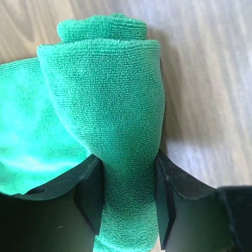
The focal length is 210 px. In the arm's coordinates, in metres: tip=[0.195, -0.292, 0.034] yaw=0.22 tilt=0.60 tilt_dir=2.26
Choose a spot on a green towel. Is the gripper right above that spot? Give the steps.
Green towel: pixel (110, 89)
Where the gripper would land: (129, 151)
Error right in the picture ≈ 0.001 m
Error up in the picture ≈ 0.049 m
Picture right, in the arm's axes = (cos(yaw), sin(yaw)) = (cos(0.22), sin(0.22)) = (0.976, 0.218)
Picture up, in the arm's axes = (-sin(yaw), cos(yaw)) = (-0.218, 0.976)
Move = error right · picture right + error up · picture up = 0.001 · (0.976, 0.218) + 0.049 · (-0.218, 0.976) = (-0.010, 0.048) m
Target = tip + move = (0.195, -0.292) + (-0.010, 0.048) = (0.185, -0.244) m
Length of the move = √((-0.010)² + 0.048²) = 0.049 m
Lined up (within 0.02 m)? 0.049 ≥ 0.02, so no
